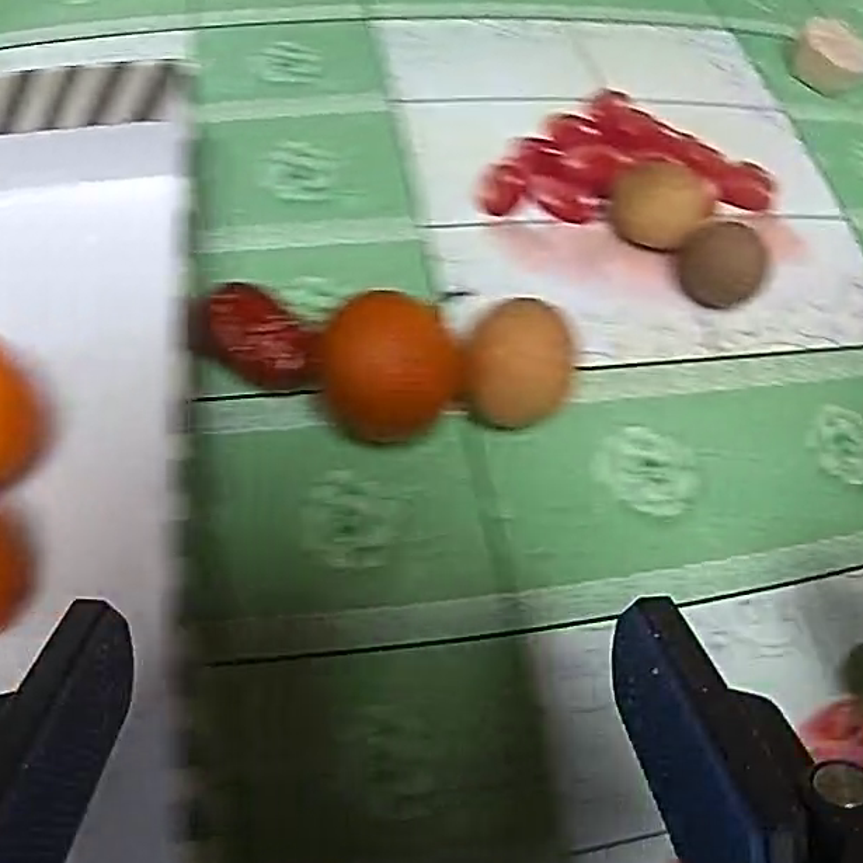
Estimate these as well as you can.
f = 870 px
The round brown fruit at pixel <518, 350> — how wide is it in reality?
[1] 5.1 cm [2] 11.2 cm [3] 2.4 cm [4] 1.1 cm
[3] 2.4 cm
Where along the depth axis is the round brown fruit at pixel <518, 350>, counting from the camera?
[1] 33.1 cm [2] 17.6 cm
[2] 17.6 cm
